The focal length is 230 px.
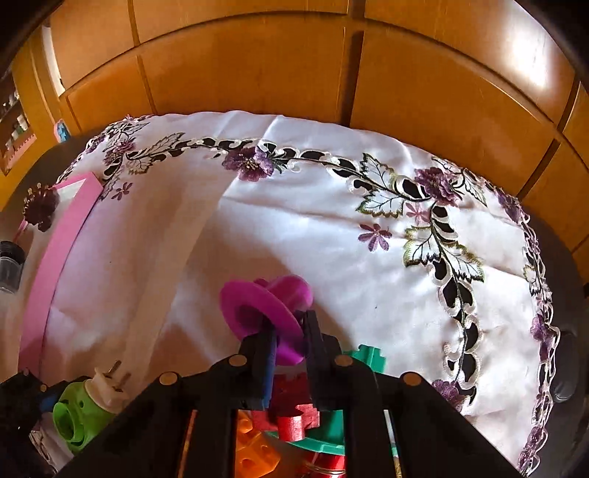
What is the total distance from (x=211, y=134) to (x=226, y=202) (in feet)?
0.445

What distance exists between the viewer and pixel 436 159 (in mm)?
233

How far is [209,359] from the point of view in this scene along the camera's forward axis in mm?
125

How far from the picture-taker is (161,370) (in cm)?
11.7

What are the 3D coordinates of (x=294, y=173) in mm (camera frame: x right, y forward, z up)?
(5, 208, 80)

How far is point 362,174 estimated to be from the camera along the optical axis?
21.1 centimetres

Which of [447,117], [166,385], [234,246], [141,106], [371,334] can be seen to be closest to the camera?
[166,385]

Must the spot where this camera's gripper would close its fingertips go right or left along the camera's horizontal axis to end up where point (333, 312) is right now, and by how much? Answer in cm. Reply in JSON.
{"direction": "right", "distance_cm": 2.8}

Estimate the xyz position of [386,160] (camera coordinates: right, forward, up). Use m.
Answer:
(0.110, 0.224, 0.110)

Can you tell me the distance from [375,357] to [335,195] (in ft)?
0.464

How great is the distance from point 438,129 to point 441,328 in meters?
0.300

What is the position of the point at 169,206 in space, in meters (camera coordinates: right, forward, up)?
(-0.110, 0.184, 0.047)

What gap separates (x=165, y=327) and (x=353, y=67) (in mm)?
368

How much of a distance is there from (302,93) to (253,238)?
26.6 centimetres

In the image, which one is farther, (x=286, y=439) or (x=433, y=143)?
(x=433, y=143)

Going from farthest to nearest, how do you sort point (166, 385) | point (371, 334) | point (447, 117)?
point (447, 117) → point (371, 334) → point (166, 385)

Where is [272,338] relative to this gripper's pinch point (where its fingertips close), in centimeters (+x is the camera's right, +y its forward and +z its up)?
(-0.8, -3.6, 0.1)

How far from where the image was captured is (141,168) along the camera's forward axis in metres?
0.216

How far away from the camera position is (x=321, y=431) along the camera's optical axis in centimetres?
8.2

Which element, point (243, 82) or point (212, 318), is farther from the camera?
point (243, 82)

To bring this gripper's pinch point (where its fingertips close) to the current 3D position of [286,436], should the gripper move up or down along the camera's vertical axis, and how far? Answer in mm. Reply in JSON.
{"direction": "down", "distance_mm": 41}

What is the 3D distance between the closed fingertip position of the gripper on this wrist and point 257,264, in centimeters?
4.9

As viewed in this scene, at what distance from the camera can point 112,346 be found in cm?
12.0

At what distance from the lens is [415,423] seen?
4.6cm

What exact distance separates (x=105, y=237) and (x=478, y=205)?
41.3cm

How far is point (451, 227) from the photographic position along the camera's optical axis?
182mm

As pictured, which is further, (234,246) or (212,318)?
(234,246)
